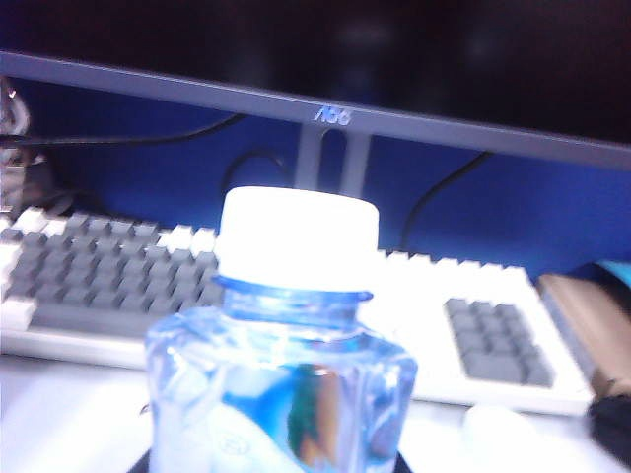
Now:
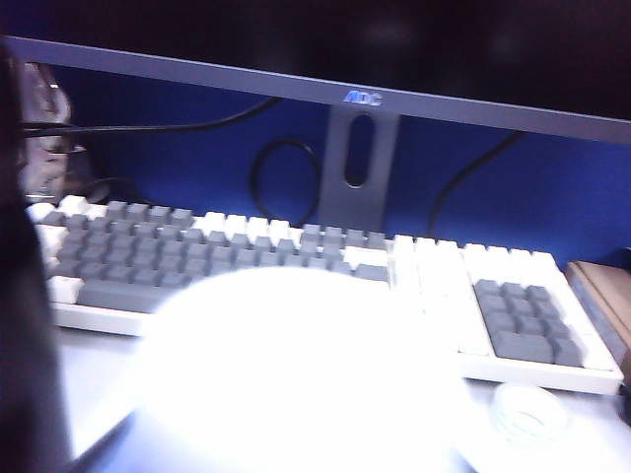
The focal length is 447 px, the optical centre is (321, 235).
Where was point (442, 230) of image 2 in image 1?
[415, 243]
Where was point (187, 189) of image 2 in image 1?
[155, 201]
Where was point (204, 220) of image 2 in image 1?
[171, 235]
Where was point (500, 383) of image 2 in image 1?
[469, 406]
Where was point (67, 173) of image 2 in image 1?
[25, 186]
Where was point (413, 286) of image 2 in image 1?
[384, 305]
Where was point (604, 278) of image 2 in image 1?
[574, 293]
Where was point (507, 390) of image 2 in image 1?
[478, 412]
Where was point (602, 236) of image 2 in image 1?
[571, 250]
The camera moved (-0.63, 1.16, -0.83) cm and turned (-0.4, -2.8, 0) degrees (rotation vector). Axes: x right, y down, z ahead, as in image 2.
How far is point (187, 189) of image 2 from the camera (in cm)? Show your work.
In image 1: (155, 201)
Lens distortion: small
With the camera's turn undone = (155, 201) rotated by (0.4, 2.8, 0) degrees = (179, 198)
Parallax in y = 198 - 189 = 9 px, too small to triangulate
Estimated depth ≈ 52.0 cm
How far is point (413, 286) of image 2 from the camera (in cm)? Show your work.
In image 1: (384, 305)
Lens distortion: small
With the camera's turn undone = (384, 305) rotated by (0.4, 2.8, 0) degrees = (406, 302)
Parallax in y = 302 - 286 = 16 px
Pixels from centre = 302 - 235 = 67 px
Depth = (focal length * move down - pixels from centre * move ahead) / parallax = (447 * 1.16 - 67 * (-0.83)) / 16 = (518.52 - (-55.61)) / 16 = 574.13 / 16 = 35.9 cm
